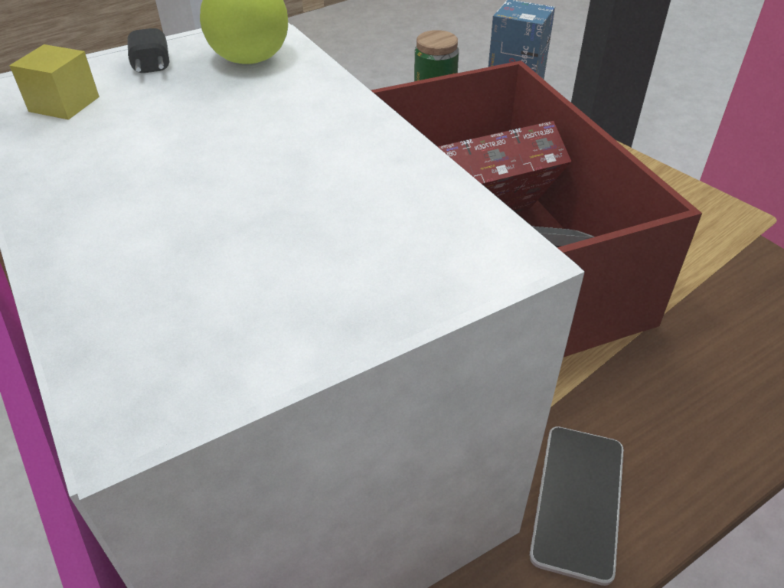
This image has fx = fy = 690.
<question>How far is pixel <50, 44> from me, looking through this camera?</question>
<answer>approximately 123.7 inches</answer>
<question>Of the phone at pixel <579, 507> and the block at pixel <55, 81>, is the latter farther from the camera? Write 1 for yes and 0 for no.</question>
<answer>0</answer>
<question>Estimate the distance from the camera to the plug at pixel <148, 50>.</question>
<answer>approximately 23.6 inches</answer>
